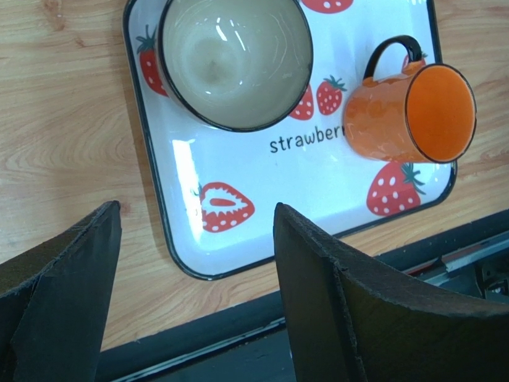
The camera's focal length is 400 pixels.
### Does the orange mug seen at <433, 107> appear somewhere other than right of the photo's centre?
no

### If the orange mug seen at <433, 107> slid sideways at a constant speed, which way, left or right, would get it out of the photo sooner?
right

